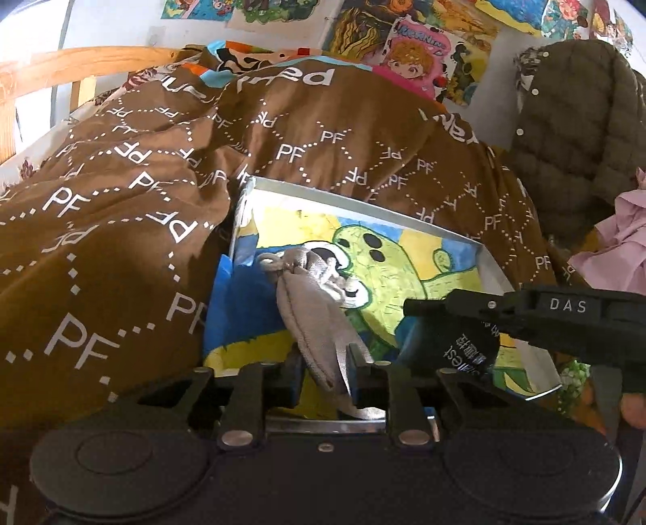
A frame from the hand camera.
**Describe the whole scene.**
A black gripper reaches over a brown cloth printed with white letters, where a shallow box with a green cartoon character inside holds a few small items. Behind it are a light wooden rail and a wall with colorful pictures. A dark quilted garment and some pink fabric are on the right.

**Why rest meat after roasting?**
Resting lets the meat hold on to more of its juices when it is cut.

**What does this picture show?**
A black gripper is held over a shallow box with a colorful cartoon design, which holds a grey strap-like item and a small black packet, on brown patterned fabric.

**What's the range from the camera to the shallow tray seen at (496,274)? A rough figure will do.**
39 centimeters.

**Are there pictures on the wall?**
Yes, several colorful pictures are on the wall in the background.

